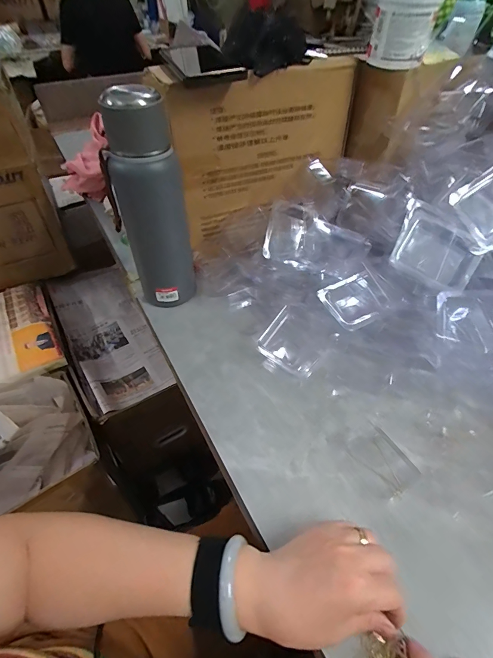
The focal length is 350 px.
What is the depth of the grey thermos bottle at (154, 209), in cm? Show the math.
Edges: (121, 84), (172, 307)
True size ≈ 30.0 cm
Size in pixels = √((172 − 121)² + (307 − 84)²) = 229 px
Depth = focal length × true size ÷ size in pixels = 350 × 30.0 ÷ 229 = 45.9 cm
